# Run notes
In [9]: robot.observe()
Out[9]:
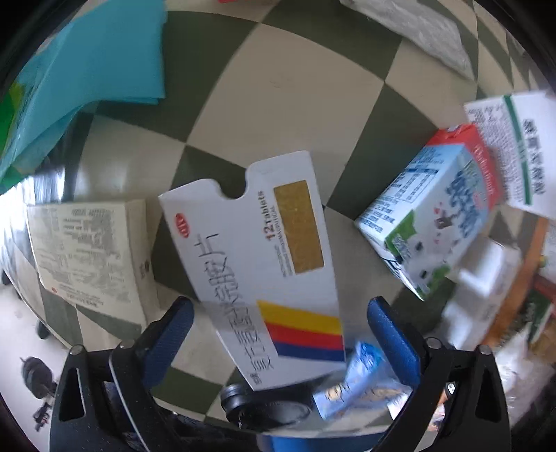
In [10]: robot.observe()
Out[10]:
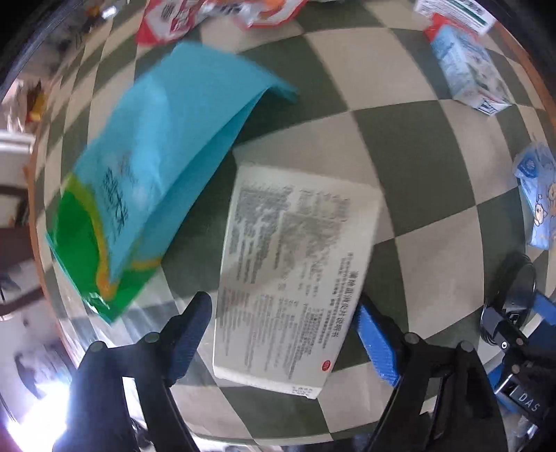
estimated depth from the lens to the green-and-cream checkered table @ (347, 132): 10.6 cm.
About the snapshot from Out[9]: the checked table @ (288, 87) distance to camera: 10.7 cm.
